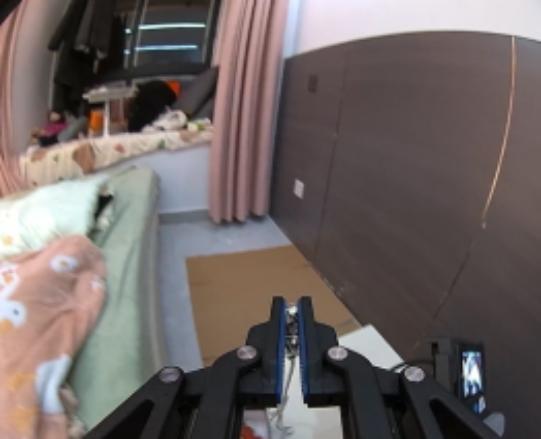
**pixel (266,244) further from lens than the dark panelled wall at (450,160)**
Yes

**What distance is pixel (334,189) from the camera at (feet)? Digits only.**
3.7

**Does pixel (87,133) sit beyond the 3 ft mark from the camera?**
Yes

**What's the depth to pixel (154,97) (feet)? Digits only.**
5.2

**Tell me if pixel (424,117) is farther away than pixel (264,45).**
No

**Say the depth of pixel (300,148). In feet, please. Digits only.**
4.5

